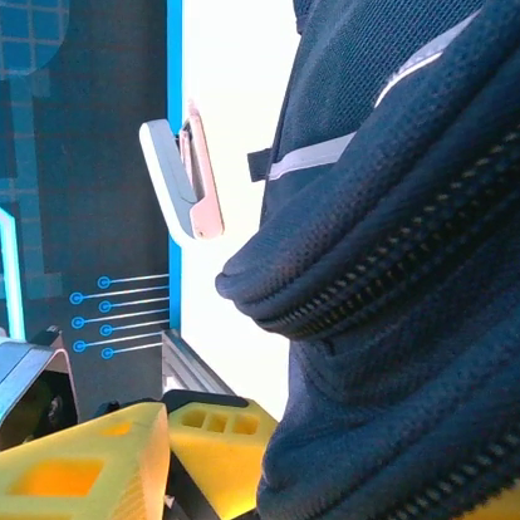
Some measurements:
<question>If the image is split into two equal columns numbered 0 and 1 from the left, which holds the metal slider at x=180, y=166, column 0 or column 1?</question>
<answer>column 0</answer>
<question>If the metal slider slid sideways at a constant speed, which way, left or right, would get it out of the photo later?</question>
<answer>right</answer>
